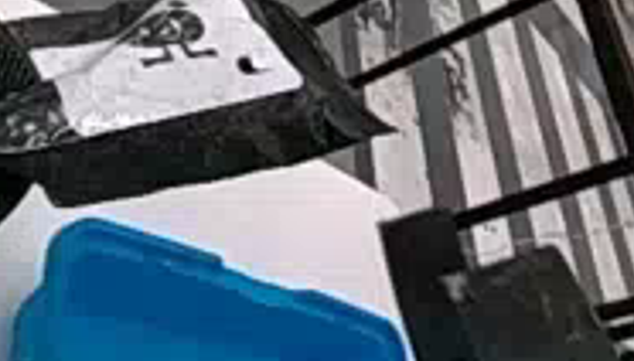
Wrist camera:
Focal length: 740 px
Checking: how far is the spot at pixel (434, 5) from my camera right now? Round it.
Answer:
Around 374 centimetres.
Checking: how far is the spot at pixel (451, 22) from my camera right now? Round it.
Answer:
Around 389 centimetres.
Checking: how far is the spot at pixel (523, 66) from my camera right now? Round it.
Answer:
Around 469 centimetres.
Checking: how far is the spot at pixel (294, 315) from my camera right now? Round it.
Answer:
Around 51 centimetres.
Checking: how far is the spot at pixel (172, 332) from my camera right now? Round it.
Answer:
Around 49 centimetres.
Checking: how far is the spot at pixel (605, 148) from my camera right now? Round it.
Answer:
Around 586 centimetres.
